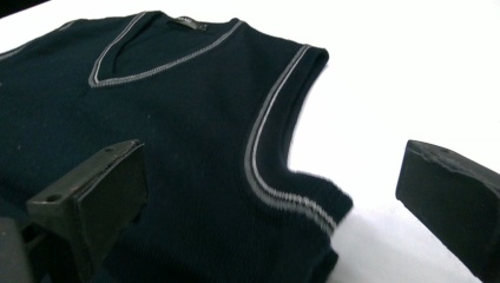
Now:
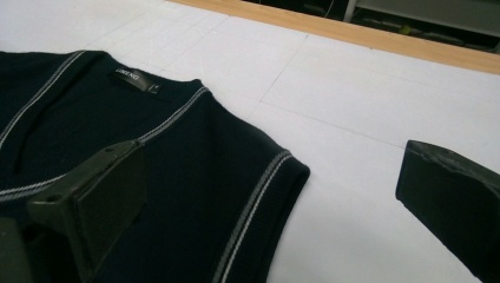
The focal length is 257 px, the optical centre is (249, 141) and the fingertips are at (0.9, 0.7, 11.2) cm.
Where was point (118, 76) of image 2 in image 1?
[176, 21]
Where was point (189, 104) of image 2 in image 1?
[230, 31]
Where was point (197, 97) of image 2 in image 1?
[236, 28]
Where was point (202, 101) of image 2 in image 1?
[240, 30]
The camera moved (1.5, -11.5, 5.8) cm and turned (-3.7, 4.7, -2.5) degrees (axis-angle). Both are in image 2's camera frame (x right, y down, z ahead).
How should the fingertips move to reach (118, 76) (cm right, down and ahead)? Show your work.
In image 1: (176, 21)
Lens distortion: small
With the camera's turn undone = (176, 21) rotated by (3.7, -4.7, 2.5) degrees = (156, -7)
Disparity in y = -7 - 76 = -83 px
Pixels from centre = -7 - 141 = -148 px
Depth = (focal length · move down - pixels from centre · move ahead) / disparity = (257 · (-11.5) - (-148) · 5.8) / (-83) = (-2955.5 - (-858.4)) / (-83) = -2097.1 / (-83) = 25.3 cm
Right of the camera = (x - centre x) · depth / focal length = (118 - 249) · 25.3 / 257 = -12.9 cm
Down from the camera = (y - centre y) · depth / focal length = (76 - 141) · 25.3 / 257 = -6.4 cm
From the fingertips = (right, down, depth) - fingertips = (-12.9, -6.4, 25.3) - (0.9, 0.7, 11.2) = (-13.8, -7.1, 14.1) cm
Between the fingers? no
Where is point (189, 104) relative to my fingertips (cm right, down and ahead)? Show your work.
In image 1: (230, 31)
Lens distortion: small
With the camera's turn undone = (230, 31) rotated by (3.7, -4.7, 2.5) degrees = (213, 8)
Disparity in y = 8 - 104 = -96 px
Pixels from centre = 8 - 141 = -133 px
Depth = (focal length · move down - pixels from centre · move ahead) / disparity = (257 · (-11.5) - (-133) · 5.8) / (-96) = (-2955.5 - (-771.4)) / (-96) = -2184.1 / (-96) = 22.8 cm
Right of the camera = (x - centre x) · depth / focal length = (189 - 249) · 22.8 / 257 = -5.3 cm
Down from the camera = (y - centre y) · depth / focal length = (104 - 141) · 22.8 / 257 = -3.3 cm
From the fingertips = (right, down, depth) - fingertips = (-5.3, -3.3, 22.8) - (0.9, 0.7, 11.2) = (-6.2, -4.0, 11.6) cm
Between the fingers? no
